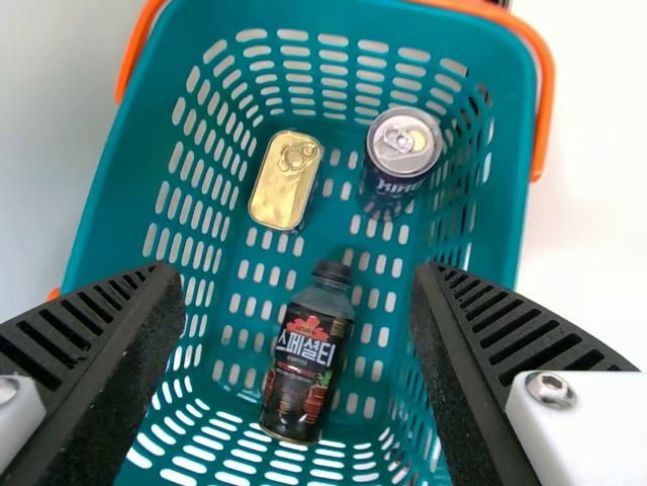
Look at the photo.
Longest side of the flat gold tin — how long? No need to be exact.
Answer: 10 cm.
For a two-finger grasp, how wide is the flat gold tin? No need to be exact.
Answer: 6 cm.
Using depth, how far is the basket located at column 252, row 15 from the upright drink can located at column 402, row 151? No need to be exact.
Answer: 16 cm.
